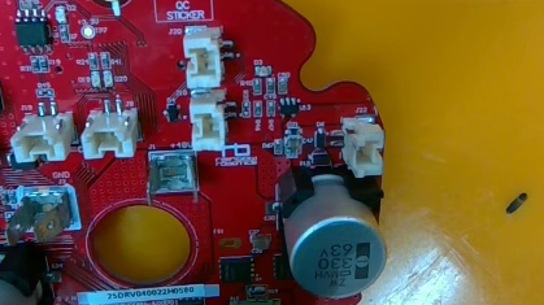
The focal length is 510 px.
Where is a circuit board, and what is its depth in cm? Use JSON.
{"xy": [66, 97], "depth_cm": 8.7}
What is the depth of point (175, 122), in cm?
9.0
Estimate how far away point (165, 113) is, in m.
0.09
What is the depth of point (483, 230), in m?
0.11
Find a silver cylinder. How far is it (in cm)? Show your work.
Position in the image: (330, 242)
Edges: (312, 183), (350, 295)
Size in pixels = sqrt((350 - 312)**2 + (295 - 183)**2) = 118 px
Physical size ~ 2.0 cm
Depth = focal length * physical size / size in pixels = 510 * 2.0 / 118 = 8.6 cm
